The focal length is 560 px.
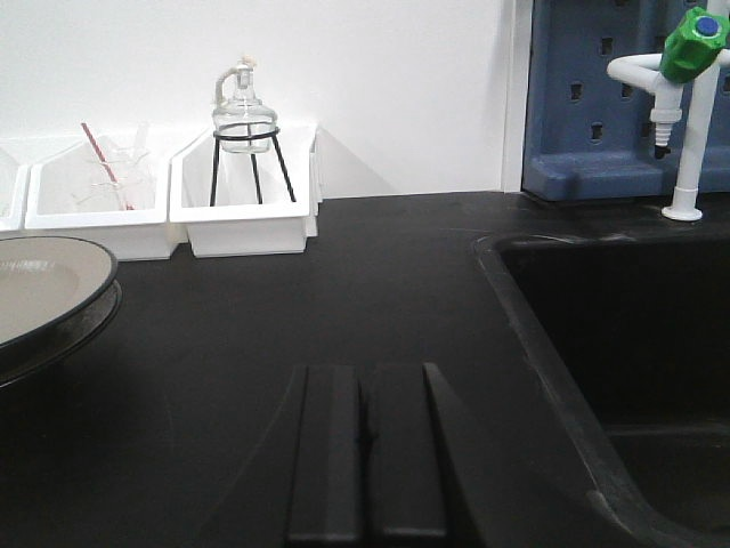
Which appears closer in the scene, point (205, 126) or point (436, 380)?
point (436, 380)

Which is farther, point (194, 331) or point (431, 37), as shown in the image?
point (431, 37)

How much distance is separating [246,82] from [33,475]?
0.474 m

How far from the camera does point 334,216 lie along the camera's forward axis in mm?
777

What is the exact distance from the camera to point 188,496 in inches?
13.26

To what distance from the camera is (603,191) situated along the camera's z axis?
73.7 cm

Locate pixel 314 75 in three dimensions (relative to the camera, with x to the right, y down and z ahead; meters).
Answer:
(-0.069, -0.251, 0.789)

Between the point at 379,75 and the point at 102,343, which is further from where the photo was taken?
the point at 379,75

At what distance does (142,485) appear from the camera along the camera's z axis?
34.5 centimetres

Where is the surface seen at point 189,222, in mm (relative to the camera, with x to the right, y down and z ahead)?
(-192, -38, 623)

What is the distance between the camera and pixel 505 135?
81.9cm

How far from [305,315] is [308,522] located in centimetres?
45.7

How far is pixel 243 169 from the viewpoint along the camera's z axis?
75.6cm

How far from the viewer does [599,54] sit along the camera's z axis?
2.470 feet

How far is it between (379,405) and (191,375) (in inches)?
15.01

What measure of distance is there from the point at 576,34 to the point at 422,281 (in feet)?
1.358

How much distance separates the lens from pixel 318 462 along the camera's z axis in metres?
0.083

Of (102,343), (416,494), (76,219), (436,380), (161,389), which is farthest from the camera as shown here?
(76,219)

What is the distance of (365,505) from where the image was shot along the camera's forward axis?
7.6 cm

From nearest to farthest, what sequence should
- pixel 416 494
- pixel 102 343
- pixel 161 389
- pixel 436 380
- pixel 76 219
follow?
1. pixel 416 494
2. pixel 436 380
3. pixel 161 389
4. pixel 102 343
5. pixel 76 219

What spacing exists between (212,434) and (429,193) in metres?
0.557

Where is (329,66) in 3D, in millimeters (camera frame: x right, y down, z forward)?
(-49, -263, 784)

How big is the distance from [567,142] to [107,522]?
715 millimetres
